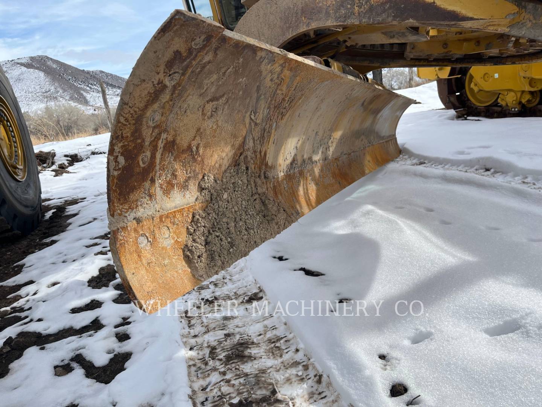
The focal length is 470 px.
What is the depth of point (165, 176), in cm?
234.7
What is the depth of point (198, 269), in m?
2.441
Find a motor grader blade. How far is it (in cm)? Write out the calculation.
Position in the image: (229, 151)
Endpoints: (111, 229), (348, 75)
Apparent size = √((348 - 111)² + (229 - 75)²) = 283 px
Real size ≈ 150.0 cm
Depth = focal length × real size / apparent size = 470 × 150.0 / 283 = 249.1 cm
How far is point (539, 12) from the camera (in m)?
2.591
